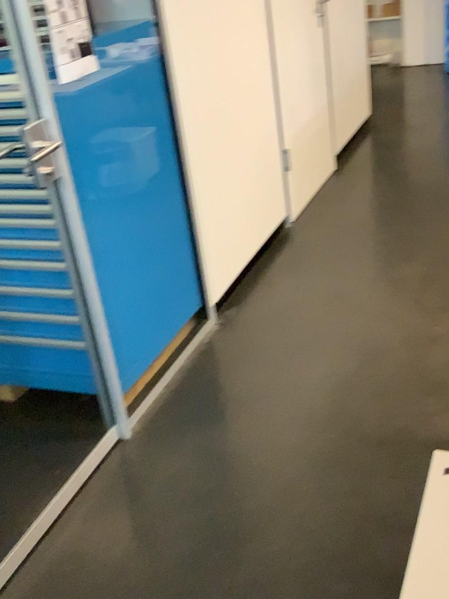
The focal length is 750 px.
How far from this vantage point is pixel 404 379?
105 inches

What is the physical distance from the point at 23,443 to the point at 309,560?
114 centimetres

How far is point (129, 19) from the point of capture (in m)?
2.65

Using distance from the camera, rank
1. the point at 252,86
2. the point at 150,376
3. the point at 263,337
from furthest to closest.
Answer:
the point at 252,86
the point at 263,337
the point at 150,376

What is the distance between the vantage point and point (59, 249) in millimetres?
2429

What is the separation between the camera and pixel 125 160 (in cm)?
252

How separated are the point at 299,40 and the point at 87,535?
288 cm

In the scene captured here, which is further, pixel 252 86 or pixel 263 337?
pixel 252 86

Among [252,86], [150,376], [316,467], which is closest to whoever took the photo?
[316,467]

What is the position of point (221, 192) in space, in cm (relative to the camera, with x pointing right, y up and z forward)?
(-1, 46, 321)

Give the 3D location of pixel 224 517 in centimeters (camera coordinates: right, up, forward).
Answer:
(0, -62, 216)

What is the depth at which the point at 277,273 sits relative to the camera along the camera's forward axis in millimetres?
3581

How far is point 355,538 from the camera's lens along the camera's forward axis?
6.60 feet

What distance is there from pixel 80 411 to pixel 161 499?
0.62 m

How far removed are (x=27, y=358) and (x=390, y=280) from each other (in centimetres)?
161

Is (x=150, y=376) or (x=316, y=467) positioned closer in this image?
(x=316, y=467)

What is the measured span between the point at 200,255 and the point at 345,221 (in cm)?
126

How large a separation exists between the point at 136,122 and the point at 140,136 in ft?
0.17

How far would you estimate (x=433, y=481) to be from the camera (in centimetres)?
111

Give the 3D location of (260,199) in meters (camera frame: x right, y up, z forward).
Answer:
(0.18, 0.49, 3.66)

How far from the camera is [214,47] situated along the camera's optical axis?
3.06 metres

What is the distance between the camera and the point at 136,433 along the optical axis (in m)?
2.57
